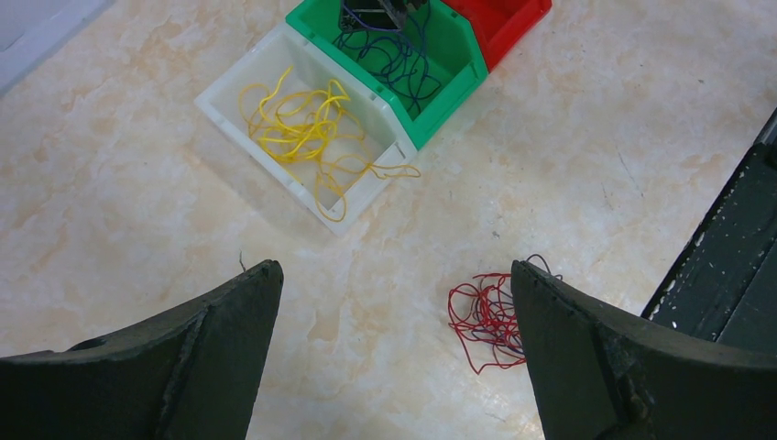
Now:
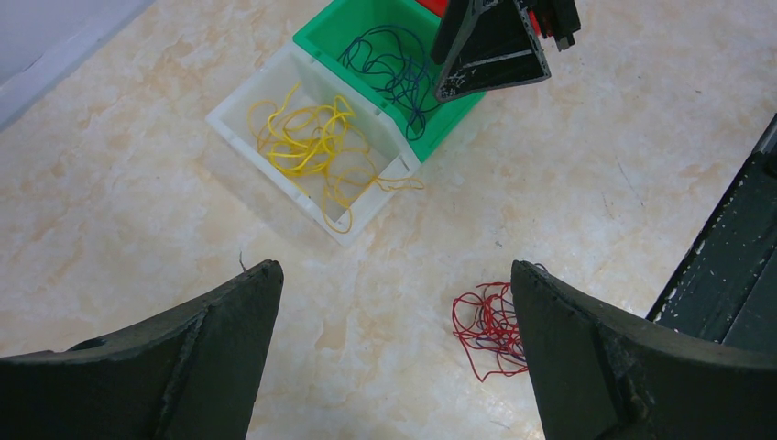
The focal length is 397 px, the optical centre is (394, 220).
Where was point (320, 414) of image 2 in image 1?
[312, 406]
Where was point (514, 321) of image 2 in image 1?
[511, 313]
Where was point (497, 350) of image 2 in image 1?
[494, 342]
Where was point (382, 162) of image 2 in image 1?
[377, 149]
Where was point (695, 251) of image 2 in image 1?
[695, 243]
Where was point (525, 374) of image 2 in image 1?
[522, 367]
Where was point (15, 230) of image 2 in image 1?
out of view
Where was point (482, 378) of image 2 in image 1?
[478, 370]
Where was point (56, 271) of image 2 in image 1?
[39, 259]
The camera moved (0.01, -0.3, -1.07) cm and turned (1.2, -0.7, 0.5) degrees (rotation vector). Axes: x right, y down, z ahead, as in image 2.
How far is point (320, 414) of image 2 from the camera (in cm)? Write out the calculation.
In image 1: (312, 406)
Lens distortion: small
Corrected for the turn = (312, 406) rotated by (-1.2, 0.7, -0.5) degrees = (318, 416)
Parallax in x = 318 − 320 = -2 px, too small to triangulate
Estimated depth ≈ 38.8 cm
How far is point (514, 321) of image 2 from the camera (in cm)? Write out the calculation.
In image 1: (511, 313)
Lens distortion: small
Corrected for the turn = (511, 313) rotated by (-1.2, 0.7, -0.5) degrees = (518, 321)
Parallax in x = 518 − 514 = 4 px, too small to triangulate
Estimated depth ≈ 41.1 cm
